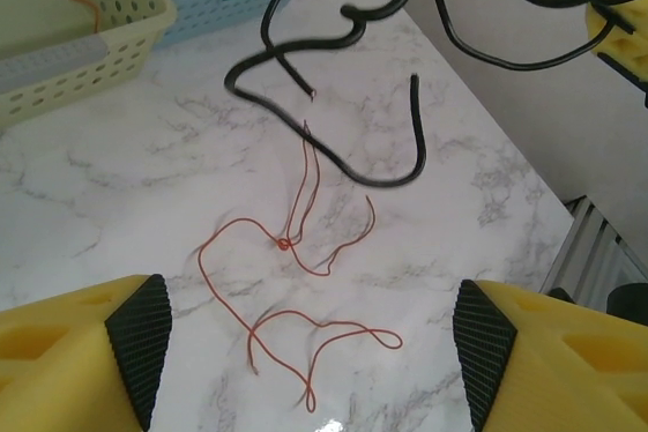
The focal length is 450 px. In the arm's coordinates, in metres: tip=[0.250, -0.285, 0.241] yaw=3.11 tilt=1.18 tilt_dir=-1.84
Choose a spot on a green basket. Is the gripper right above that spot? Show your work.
Green basket: at (47, 52)
Going straight down, the gripper lands at: (120, 405)
Error right in the picture ≈ -0.095 m
Error up in the picture ≈ 0.163 m
Picture right, in the arm's axes = (cos(yaw), sin(yaw)) = (cos(3.11), sin(3.11)) = (-1.000, 0.032)
Picture up, in the arm's axes = (-sin(yaw), cos(yaw)) = (-0.032, -1.000)
Move = error right × picture right + error up × picture up = -0.095 × (-1.000, 0.032) + 0.163 × (-0.032, -1.000) = (0.090, -0.166) m
New position = tip + move = (0.250, -0.285) + (0.090, -0.166) = (0.340, -0.451) m
Length of the move = √(0.090² + (-0.166)²) = 0.189 m
Lined up (within 0.02 m)? 0.189 ≥ 0.02, so no
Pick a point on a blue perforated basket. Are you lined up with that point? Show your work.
Blue perforated basket: at (216, 1)
Going straight down, the gripper lands at: (120, 405)
Error right in the picture ≈ -0.005 m (as if seen from straight overhead; perspective puts the point's pixel right of the landing spot)
Error up in the picture ≈ 0.300 m
Picture right, in the arm's axes = (cos(yaw), sin(yaw)) = (cos(3.11), sin(3.11)) = (-1.000, 0.032)
Picture up, in the arm's axes = (-sin(yaw), cos(yaw)) = (-0.032, -1.000)
Move = error right × picture right + error up × picture up = -0.005 × (-1.000, 0.032) + 0.300 × (-0.032, -1.000) = (-0.005, -0.300) m
New position = tip + move = (0.250, -0.285) + (-0.005, -0.300) = (0.245, -0.585) m
Length of the move = √((-0.005)² + (-0.300)²) = 0.300 m
Lined up (within 0.02 m)? 0.300 ≥ 0.02, so no
